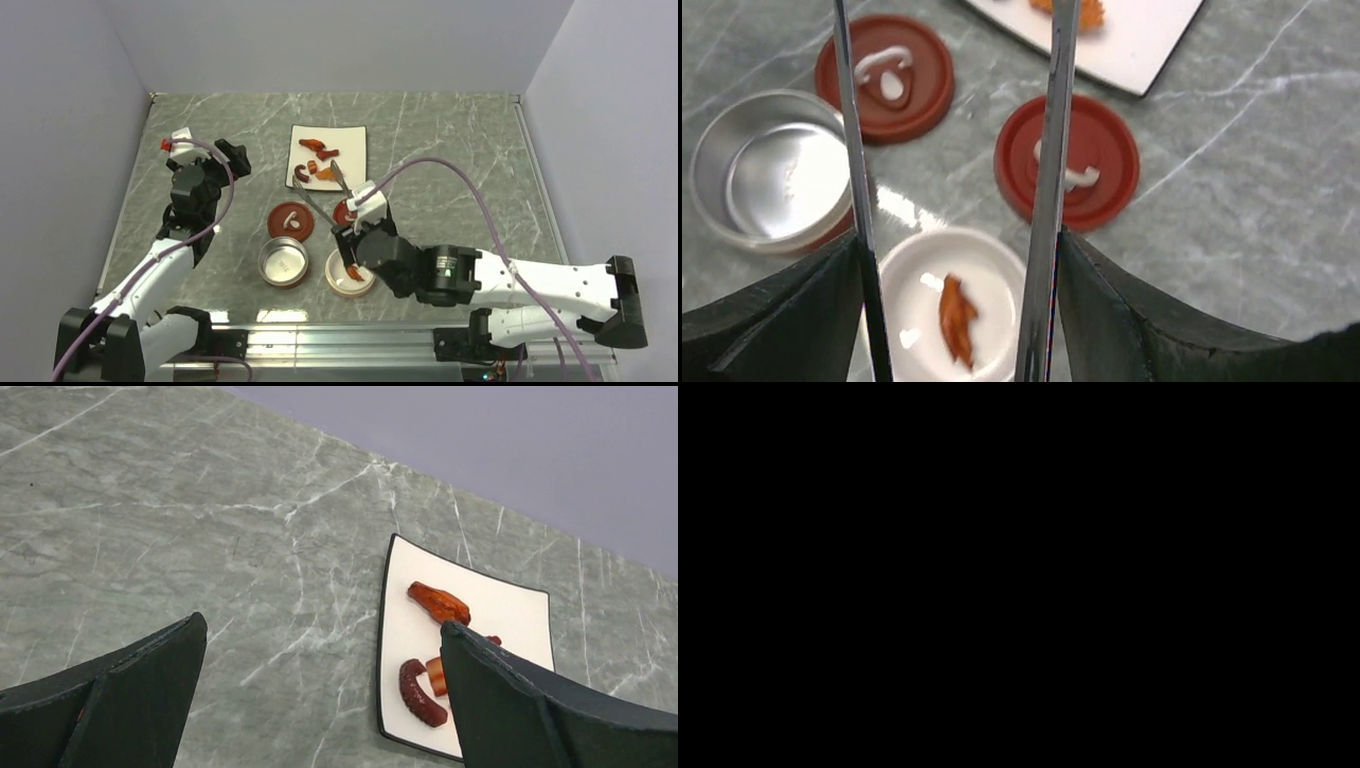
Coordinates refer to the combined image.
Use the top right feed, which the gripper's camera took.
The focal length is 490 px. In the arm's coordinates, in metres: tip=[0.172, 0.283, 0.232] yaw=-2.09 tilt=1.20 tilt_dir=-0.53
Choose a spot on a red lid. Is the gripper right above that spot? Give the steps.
Red lid: at (1104, 184)
Where the gripper would land: (963, 297)
Error right in the image ≈ 0.109 m
Error up in the image ≈ 0.090 m
Image right, in the arm's axes = (cos(yaw), sin(yaw)) = (cos(-2.09), sin(-2.09)) = (-0.496, -0.868)
Image up, in the arm's axes = (-sin(yaw), cos(yaw)) = (0.868, -0.496)
Move = error right * image right + error up * image up = 0.109 * (-0.496, -0.868) + 0.090 * (0.868, -0.496) = (0.024, -0.139) m
New position = tip + move = (0.172, 0.283) + (0.024, -0.139) = (0.196, 0.144) m
Distance to move = sqrt(0.024^2 + (-0.139)^2) = 0.141 m
Lined up (within 0.02 m)? 0.141 >= 0.02, so no
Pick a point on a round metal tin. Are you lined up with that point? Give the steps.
Round metal tin: at (770, 166)
Where the gripper would land: (963, 297)
Error right in the image ≈ -0.152 m
Error up in the image ≈ 0.100 m
Image right, in the arm's axes = (cos(yaw), sin(yaw)) = (cos(-2.09), sin(-2.09)) = (-0.496, -0.868)
Image up, in the arm's axes = (-sin(yaw), cos(yaw)) = (0.868, -0.496)
Move = error right * image right + error up * image up = -0.152 * (-0.496, -0.868) + 0.100 * (0.868, -0.496) = (0.162, 0.082) m
New position = tip + move = (0.172, 0.283) + (0.162, 0.082) = (0.334, 0.365) m
Distance to move = sqrt(0.162^2 + 0.082^2) = 0.182 m
Lined up (within 0.02 m)? 0.182 >= 0.02, so no
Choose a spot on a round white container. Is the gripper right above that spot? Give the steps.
Round white container: at (998, 277)
Where the gripper would land: (963, 297)
Error right in the image ≈ 0.026 m
Error up in the image ≈ 0.016 m
Image right, in the arm's axes = (cos(yaw), sin(yaw)) = (cos(-2.09), sin(-2.09)) = (-0.496, -0.868)
Image up, in the arm's axes = (-sin(yaw), cos(yaw)) = (0.868, -0.496)
Move = error right * image right + error up * image up = 0.026 * (-0.496, -0.868) + 0.016 * (0.868, -0.496) = (0.001, -0.031) m
New position = tip + move = (0.172, 0.283) + (0.001, -0.031) = (0.173, 0.252) m
Distance to move = sqrt(0.001^2 + (-0.031)^2) = 0.031 m
Lined up (within 0.02 m)? 0.031 >= 0.02, so no
